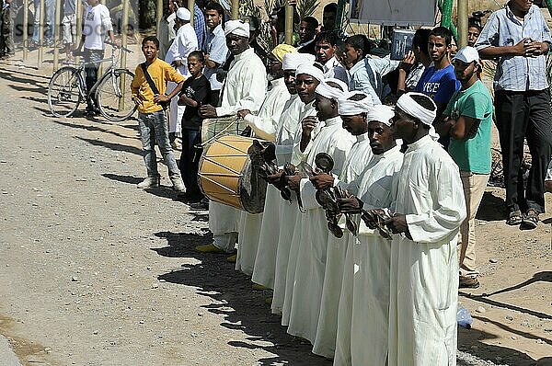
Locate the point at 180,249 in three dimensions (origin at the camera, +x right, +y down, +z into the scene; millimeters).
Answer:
(-905, 634, 10188)

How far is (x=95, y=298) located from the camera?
28.1 feet

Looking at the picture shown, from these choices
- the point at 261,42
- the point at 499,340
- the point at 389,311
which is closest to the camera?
the point at 389,311

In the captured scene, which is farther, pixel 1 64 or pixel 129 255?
pixel 1 64

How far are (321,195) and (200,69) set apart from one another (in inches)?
206

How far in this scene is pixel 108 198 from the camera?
1212 centimetres

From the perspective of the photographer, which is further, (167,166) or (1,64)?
(1,64)

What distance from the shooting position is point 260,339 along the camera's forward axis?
761 cm

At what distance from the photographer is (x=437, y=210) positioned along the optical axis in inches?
231

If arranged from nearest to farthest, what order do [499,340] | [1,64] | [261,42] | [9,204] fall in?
[499,340] → [9,204] → [261,42] → [1,64]

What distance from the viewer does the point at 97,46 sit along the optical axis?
1750 centimetres

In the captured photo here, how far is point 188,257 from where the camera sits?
32.6 feet

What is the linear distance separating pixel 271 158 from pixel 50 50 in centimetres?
1786

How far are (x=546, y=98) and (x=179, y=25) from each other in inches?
235

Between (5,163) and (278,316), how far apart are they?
6588 mm

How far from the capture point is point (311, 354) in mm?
7262

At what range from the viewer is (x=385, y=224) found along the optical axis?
230 inches

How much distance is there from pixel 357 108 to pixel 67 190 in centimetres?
649

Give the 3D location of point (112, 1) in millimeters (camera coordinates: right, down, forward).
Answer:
(-3873, -4309, 25422)

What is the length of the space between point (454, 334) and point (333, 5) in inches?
316

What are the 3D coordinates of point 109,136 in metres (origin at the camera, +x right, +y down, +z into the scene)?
(-2.47, -0.69, 15.92)

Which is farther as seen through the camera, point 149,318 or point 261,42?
point 261,42

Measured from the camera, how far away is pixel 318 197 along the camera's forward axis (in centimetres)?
665
